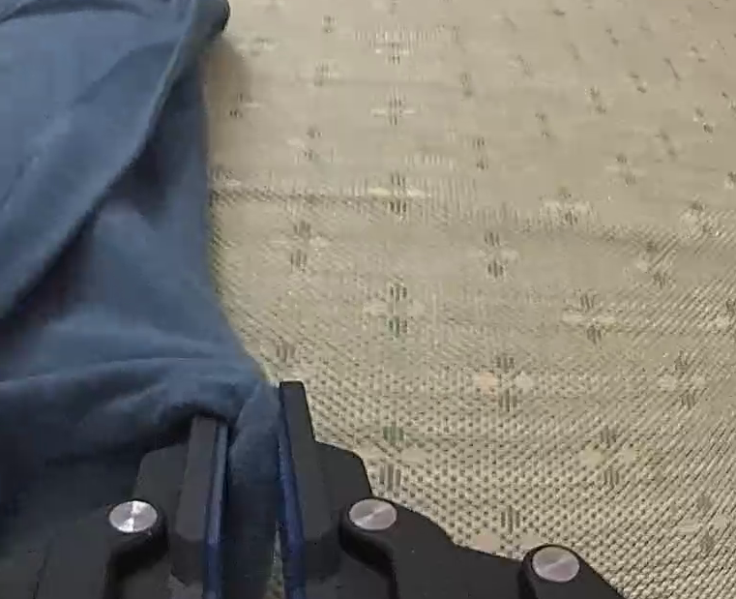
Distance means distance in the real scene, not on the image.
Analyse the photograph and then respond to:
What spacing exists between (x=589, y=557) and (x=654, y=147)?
0.590 ft

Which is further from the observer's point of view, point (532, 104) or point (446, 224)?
point (532, 104)

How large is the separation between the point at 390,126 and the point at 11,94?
0.171 meters

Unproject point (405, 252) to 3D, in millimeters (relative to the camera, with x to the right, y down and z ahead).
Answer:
(12, -15, 195)

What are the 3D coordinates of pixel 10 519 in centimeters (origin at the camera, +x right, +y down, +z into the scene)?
(-8.3, 5.6, 11.9)

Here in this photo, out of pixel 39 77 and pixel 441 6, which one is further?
pixel 441 6

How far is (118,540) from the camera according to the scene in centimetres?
6.9

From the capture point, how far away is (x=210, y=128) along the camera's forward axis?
0.723 feet

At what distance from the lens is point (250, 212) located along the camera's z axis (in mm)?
197

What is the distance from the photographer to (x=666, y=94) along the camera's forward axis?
0.887ft

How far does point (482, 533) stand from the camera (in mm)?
146

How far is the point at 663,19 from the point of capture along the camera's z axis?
1.058 ft

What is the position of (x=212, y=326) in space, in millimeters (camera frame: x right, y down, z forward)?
(-42, 8, 160)

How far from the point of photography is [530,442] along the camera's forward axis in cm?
16.1

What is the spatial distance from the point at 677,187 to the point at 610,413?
11.6 centimetres

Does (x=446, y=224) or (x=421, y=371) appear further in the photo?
(x=446, y=224)

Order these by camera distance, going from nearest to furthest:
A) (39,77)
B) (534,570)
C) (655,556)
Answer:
1. (534,570)
2. (655,556)
3. (39,77)

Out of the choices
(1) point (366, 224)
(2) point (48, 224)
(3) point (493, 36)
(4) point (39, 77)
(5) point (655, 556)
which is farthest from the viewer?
(3) point (493, 36)

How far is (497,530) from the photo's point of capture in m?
0.146

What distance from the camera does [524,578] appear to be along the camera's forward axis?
7.2 centimetres

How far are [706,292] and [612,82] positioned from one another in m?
0.125

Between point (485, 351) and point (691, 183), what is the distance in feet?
0.448

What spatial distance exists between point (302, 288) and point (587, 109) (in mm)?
163
